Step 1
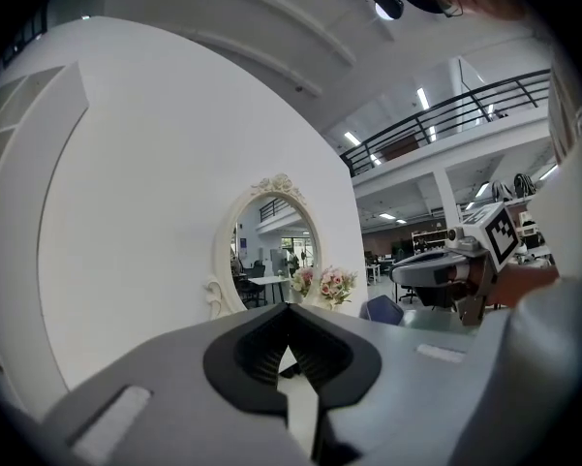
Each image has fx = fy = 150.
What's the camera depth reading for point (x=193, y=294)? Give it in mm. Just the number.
386
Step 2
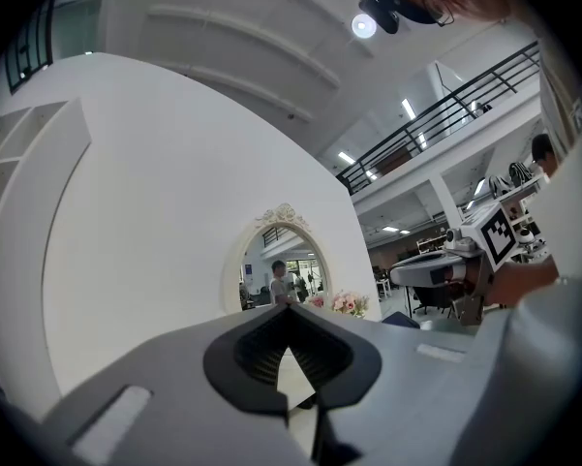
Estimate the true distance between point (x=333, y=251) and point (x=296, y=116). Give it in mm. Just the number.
4534
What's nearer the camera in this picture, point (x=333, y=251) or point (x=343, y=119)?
point (x=333, y=251)
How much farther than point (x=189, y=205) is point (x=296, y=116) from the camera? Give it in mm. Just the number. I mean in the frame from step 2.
3208
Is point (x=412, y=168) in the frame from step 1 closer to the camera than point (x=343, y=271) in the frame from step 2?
no
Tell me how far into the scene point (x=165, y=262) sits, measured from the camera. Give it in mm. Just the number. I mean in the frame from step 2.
361
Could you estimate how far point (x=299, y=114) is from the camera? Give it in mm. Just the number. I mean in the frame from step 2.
3617
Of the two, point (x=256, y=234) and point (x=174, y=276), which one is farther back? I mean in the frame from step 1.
point (x=256, y=234)
